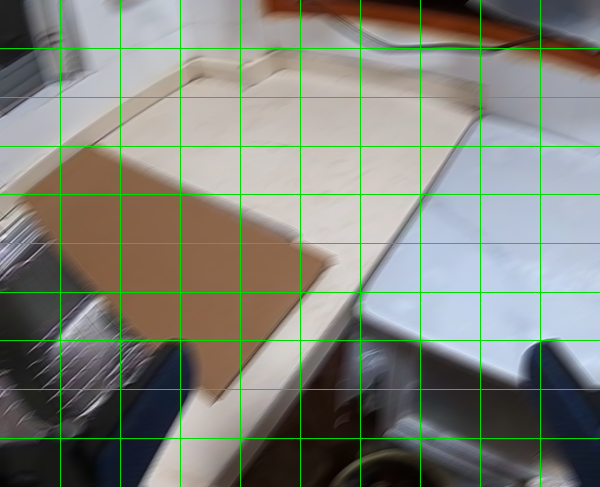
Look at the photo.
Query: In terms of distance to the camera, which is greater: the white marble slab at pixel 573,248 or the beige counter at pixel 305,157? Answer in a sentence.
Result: I'd go with the beige counter.
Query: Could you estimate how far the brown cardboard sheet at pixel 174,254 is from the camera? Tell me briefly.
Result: 403 mm from the camera.
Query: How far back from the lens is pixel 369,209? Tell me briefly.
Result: Somewhere near 421 mm.
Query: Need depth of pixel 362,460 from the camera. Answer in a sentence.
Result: That's 685 mm.
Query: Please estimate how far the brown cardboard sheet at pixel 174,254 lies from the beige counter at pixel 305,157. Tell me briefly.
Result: 210 mm or so.
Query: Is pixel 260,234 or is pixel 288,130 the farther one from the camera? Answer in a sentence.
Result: Pixel 288,130 is the farther one.
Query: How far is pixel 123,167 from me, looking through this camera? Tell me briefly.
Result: Depth: 545 mm.
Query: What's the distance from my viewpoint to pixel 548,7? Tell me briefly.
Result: About 305 mm from the camera.
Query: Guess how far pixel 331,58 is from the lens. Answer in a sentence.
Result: It's about 642 mm away.
